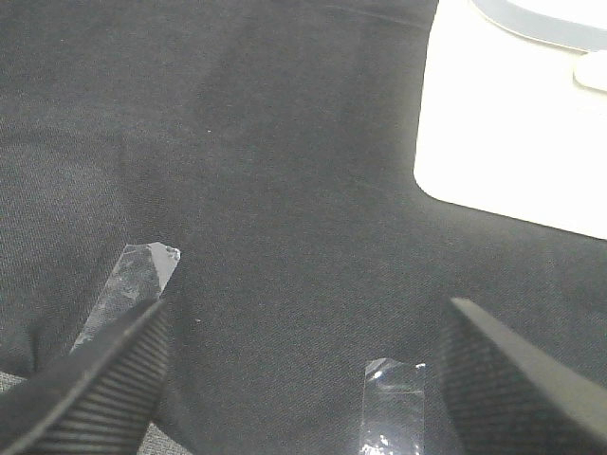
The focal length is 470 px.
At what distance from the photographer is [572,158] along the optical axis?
391 millimetres

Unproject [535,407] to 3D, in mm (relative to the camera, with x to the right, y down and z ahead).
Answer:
(38, 32, 78)

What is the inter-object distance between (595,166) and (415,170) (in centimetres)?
15.2

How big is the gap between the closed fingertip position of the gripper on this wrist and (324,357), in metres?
0.26

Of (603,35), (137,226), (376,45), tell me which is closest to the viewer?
(603,35)

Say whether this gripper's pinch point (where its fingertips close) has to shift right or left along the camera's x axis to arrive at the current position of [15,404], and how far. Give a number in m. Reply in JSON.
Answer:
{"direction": "left", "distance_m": 0.044}

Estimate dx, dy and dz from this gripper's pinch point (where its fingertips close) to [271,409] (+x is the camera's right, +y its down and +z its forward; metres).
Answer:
(-0.023, 0.108, 0.216)

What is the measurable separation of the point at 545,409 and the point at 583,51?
309mm

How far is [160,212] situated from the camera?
0.43m

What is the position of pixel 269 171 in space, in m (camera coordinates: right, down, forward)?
(-0.034, -0.040, 0.474)

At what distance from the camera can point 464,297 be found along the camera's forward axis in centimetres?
40.3

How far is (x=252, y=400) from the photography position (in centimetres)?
33.9

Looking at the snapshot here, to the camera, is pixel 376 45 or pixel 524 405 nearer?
pixel 524 405

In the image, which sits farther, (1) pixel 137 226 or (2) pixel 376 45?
(2) pixel 376 45

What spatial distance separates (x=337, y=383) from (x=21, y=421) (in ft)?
1.00

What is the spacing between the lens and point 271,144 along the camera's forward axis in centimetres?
49.7

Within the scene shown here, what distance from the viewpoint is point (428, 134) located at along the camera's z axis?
0.44 meters

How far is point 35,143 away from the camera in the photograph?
46.9 cm

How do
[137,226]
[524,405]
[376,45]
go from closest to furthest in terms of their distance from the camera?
[524,405], [137,226], [376,45]

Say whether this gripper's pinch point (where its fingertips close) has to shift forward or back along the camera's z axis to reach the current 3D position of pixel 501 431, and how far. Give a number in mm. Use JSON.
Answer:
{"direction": "back", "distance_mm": 29}

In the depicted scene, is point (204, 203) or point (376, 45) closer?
point (204, 203)

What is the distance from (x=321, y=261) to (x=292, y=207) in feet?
0.21

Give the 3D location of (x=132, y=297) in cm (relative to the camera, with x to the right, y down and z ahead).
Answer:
(-13.6, 6.8, 37.9)

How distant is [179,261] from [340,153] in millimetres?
202

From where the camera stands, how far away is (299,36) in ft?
2.05

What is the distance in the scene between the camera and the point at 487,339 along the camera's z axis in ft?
0.31

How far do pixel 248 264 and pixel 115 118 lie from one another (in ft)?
0.75
